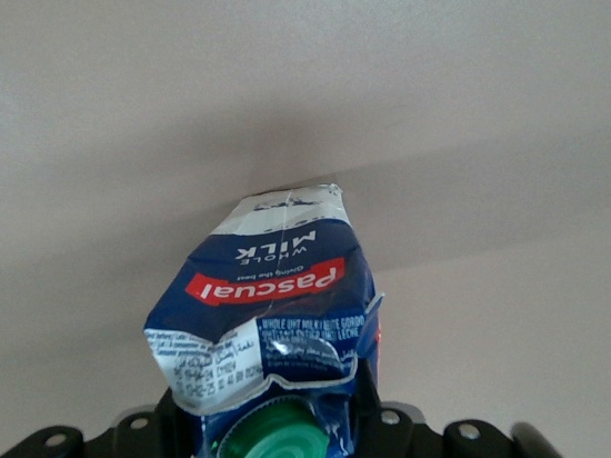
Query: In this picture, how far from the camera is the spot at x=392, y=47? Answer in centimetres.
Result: Maybe 26.9 centimetres.
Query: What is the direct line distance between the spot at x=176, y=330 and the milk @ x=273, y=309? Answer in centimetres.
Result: 2.9 centimetres or so.
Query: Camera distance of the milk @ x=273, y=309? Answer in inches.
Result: It's 5.1 inches away.
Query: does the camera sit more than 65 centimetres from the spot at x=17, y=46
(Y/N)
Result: N
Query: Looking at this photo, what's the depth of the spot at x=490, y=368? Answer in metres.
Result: It's 0.359 metres away.
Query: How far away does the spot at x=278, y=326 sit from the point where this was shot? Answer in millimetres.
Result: Roughly 124 millimetres.
